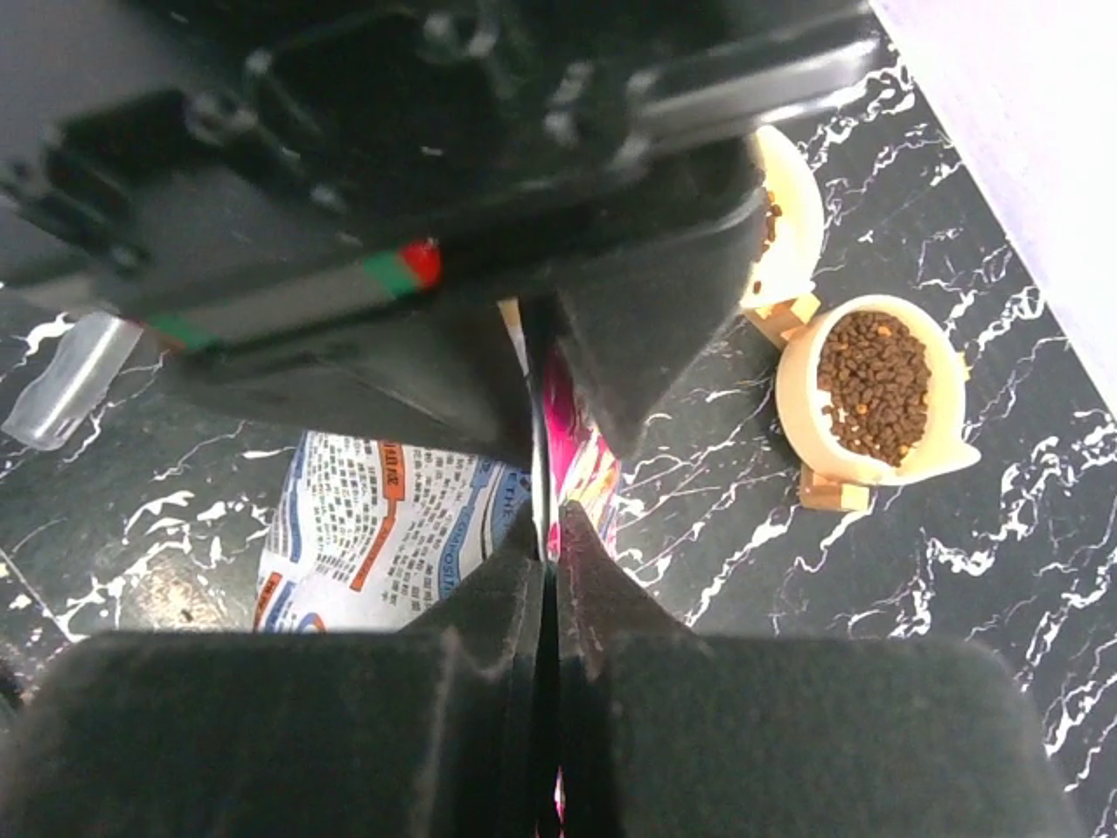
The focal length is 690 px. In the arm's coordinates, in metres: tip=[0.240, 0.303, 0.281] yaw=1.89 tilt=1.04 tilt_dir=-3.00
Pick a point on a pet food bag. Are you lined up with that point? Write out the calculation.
Pet food bag: at (376, 531)
Spot straight below the gripper: (418, 525)
Offset right in the image ~ -0.033 m
Offset up in the image ~ -0.004 m
Image right, in the arm's axes = (cos(yaw), sin(yaw)) = (cos(1.89), sin(1.89)) = (-0.314, 0.949)
Image up, in the arm's axes = (-sin(yaw), cos(yaw)) = (-0.949, -0.314)
Move = offset right * image right + offset up * image up = -0.033 * (-0.314, 0.949) + (-0.004) * (-0.949, -0.314) = (0.014, -0.030) m
New position = tip + move = (0.240, 0.303) + (0.014, -0.030) = (0.254, 0.273) m
Distance to move = sqrt(0.014**2 + (-0.030)**2) = 0.033 m
Lined up (within 0.02 m)? 0.033 >= 0.02, so no
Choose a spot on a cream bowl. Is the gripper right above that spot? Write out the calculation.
Cream bowl: at (952, 458)
Spot straight below the gripper: (418, 525)
Offset right in the image ~ 0.337 m
Offset up in the image ~ 0.044 m
Image right, in the arm's axes = (cos(yaw), sin(yaw)) = (cos(1.89), sin(1.89)) = (-0.314, 0.949)
Image up, in the arm's axes = (-sin(yaw), cos(yaw)) = (-0.949, -0.314)
Move = offset right * image right + offset up * image up = 0.337 * (-0.314, 0.949) + 0.044 * (-0.949, -0.314) = (-0.148, 0.306) m
New position = tip + move = (0.240, 0.303) + (-0.148, 0.306) = (0.092, 0.609) m
Distance to move = sqrt((-0.148)**2 + 0.306**2) = 0.340 m
Lined up (within 0.02 m)? 0.340 >= 0.02, so no
